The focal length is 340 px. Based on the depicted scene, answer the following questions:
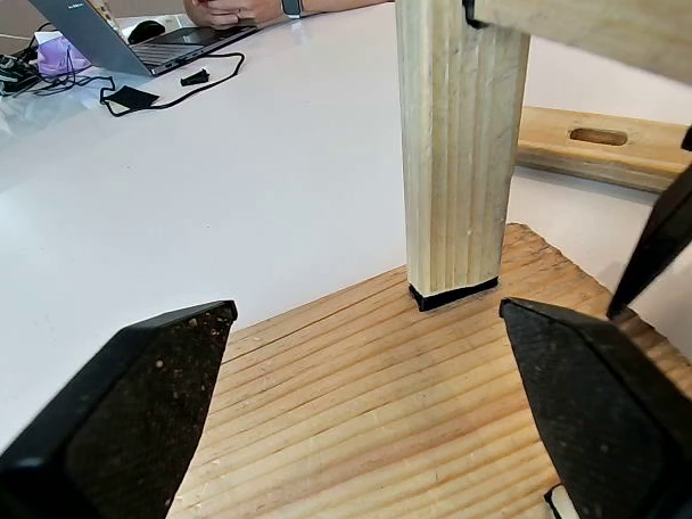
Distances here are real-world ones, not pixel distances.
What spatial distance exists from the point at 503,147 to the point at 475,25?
1.71 inches

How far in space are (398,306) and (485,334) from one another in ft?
0.141

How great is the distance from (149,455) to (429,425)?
10.2 centimetres

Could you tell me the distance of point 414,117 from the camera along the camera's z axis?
13.3 centimetres

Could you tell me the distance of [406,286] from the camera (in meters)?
0.182

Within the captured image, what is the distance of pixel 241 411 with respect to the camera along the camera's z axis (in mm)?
150

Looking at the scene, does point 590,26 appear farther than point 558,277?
No

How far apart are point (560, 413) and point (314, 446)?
9.7 cm

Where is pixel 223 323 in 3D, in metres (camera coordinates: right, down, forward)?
(-0.033, 0.018, 0.093)

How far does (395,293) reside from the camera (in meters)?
0.181

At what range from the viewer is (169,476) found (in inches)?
2.54

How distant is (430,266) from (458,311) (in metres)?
0.027

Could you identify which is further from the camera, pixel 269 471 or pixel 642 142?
pixel 642 142

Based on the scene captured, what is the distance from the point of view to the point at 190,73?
0.615 m

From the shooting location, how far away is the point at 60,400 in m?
0.053

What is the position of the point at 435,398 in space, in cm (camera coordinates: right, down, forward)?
(3.7, 5.8, 13.7)

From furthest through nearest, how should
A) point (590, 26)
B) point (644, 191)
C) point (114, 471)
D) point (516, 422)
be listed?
point (644, 191), point (516, 422), point (590, 26), point (114, 471)

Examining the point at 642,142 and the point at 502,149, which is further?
the point at 642,142

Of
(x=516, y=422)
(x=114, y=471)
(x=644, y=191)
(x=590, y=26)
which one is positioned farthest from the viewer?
(x=644, y=191)

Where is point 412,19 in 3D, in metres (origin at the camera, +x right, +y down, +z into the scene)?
(0.022, -0.078, 0.119)

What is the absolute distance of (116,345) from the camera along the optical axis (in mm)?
64

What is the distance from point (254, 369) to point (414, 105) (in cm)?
13.3

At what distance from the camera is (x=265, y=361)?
0.165 meters
